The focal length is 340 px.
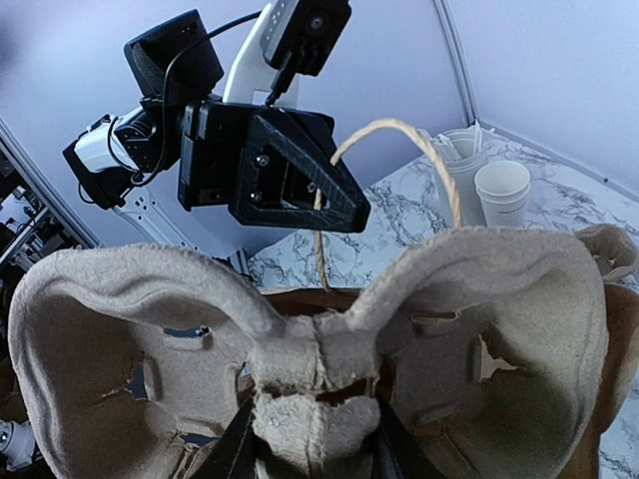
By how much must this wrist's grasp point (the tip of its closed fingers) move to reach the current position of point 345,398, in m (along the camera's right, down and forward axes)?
(0.007, -0.013, -0.018)

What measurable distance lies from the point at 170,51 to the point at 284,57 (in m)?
0.098

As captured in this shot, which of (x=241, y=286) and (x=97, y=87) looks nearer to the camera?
(x=241, y=286)

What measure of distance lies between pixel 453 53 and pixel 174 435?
37.86 inches

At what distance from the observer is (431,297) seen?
9.5 cm

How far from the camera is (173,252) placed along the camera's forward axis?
75 mm

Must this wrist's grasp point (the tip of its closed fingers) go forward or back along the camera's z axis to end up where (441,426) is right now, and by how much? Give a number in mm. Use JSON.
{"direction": "forward", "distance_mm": 21}

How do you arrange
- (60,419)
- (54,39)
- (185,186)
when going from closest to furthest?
(60,419), (185,186), (54,39)

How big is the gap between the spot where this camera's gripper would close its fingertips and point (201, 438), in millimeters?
57

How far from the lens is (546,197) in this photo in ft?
1.817

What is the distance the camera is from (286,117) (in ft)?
0.585

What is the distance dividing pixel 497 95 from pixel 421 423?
858mm

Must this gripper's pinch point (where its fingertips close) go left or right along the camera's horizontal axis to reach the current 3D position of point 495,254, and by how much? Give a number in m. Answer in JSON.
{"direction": "right", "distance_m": 0.047}

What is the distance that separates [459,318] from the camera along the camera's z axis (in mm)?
118

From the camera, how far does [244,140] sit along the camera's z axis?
0.600 feet

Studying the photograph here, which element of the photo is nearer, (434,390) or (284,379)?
(284,379)

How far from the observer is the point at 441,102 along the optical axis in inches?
33.17

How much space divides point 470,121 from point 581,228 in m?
0.516

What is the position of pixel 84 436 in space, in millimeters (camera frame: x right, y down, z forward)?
(-85, 75, 95)

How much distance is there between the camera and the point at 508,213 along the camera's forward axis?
0.467m

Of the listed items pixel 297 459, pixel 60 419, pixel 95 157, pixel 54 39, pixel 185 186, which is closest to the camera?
pixel 297 459

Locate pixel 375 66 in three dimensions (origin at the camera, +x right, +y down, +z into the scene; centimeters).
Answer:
(15.3, -40.3, 74.0)

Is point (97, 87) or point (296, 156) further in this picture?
point (97, 87)

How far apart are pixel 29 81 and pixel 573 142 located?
1.156 metres

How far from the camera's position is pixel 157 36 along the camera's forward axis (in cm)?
19.5

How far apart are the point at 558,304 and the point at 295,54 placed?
0.170 metres

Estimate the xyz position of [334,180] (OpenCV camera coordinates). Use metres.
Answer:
(0.011, -0.026, 0.156)
